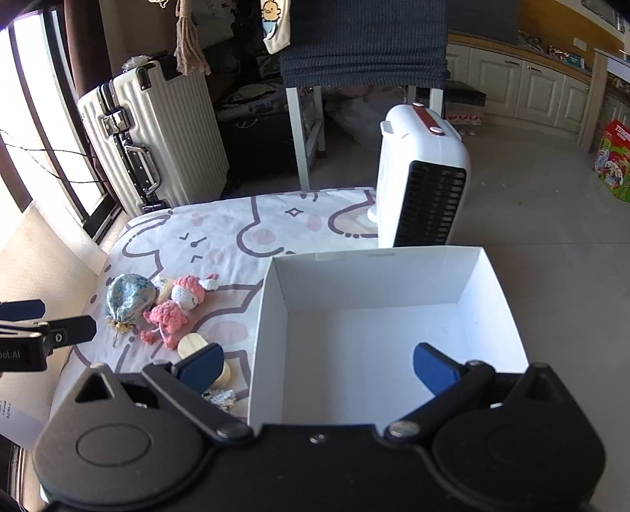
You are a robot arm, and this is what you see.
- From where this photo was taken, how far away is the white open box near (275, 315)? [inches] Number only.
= 13.7
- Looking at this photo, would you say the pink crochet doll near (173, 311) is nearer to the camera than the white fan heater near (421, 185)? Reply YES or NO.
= NO
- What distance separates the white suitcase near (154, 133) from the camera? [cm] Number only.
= 52.6
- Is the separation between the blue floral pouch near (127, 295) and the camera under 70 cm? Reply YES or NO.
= YES
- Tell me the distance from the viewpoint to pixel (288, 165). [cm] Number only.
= 96.1
